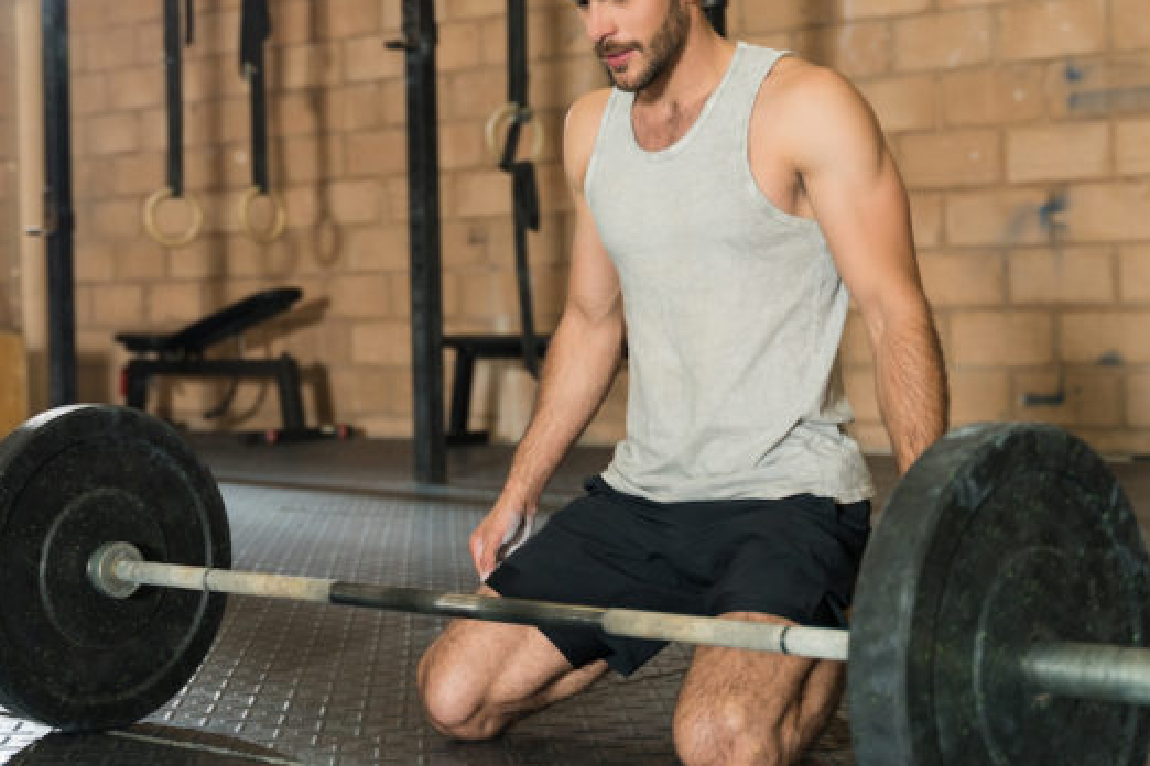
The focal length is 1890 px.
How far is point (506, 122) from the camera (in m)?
6.348
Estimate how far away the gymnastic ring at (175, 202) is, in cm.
736.3
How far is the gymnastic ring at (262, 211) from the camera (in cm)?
749.0
